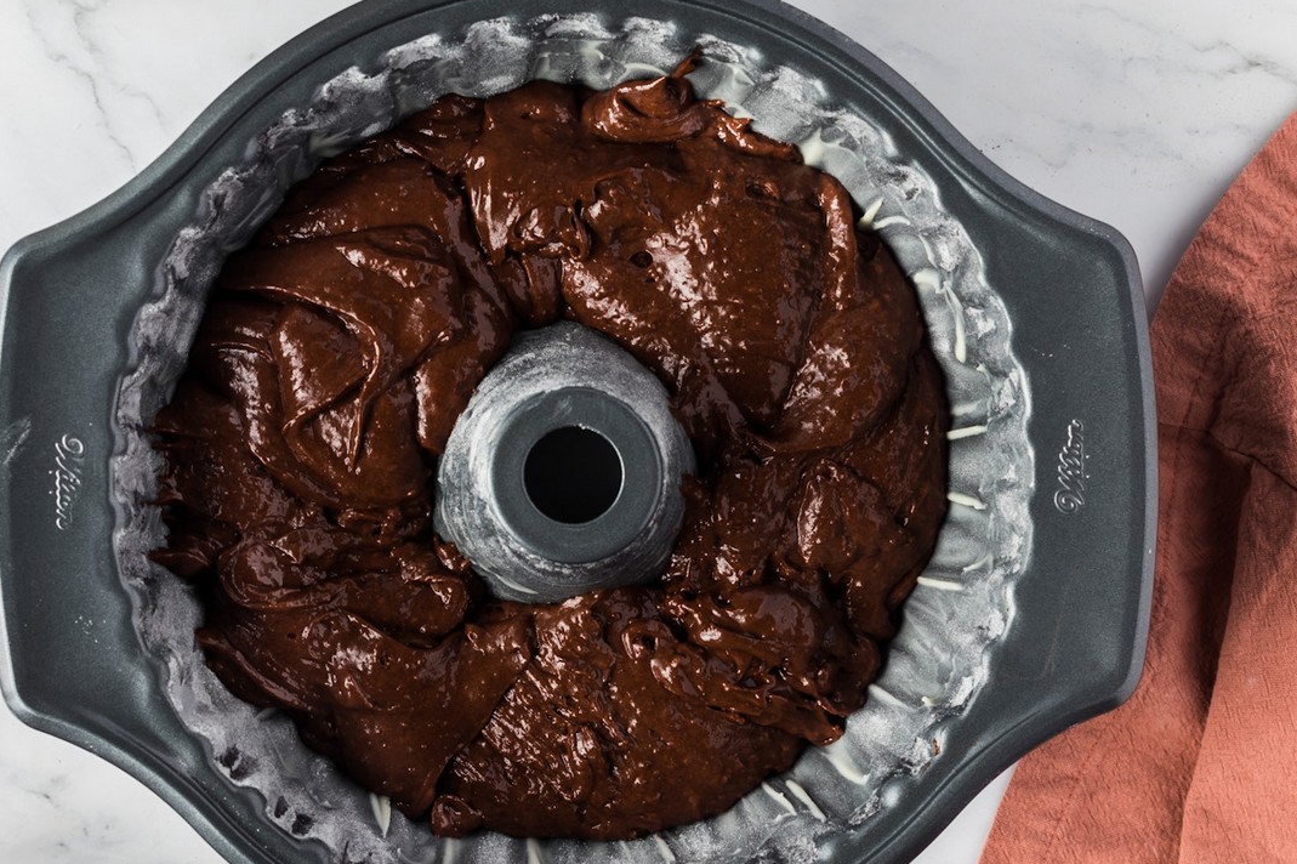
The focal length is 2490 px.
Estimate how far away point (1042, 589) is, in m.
0.602
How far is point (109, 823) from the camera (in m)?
0.728
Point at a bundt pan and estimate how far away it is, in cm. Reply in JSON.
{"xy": [961, 625], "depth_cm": 62.1}
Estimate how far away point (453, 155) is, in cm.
63.5
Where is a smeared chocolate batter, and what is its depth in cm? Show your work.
Location: (398, 379)
Edges: (182, 575), (922, 339)
Size in pixels = sqrt((922 - 182)^2 + (575 - 339)^2) = 777 px
Physical size ≈ 19.7 cm
Distance from the camera = focal length * physical size / size in pixels = 2490 * 19.7 / 777 = 63.1 cm
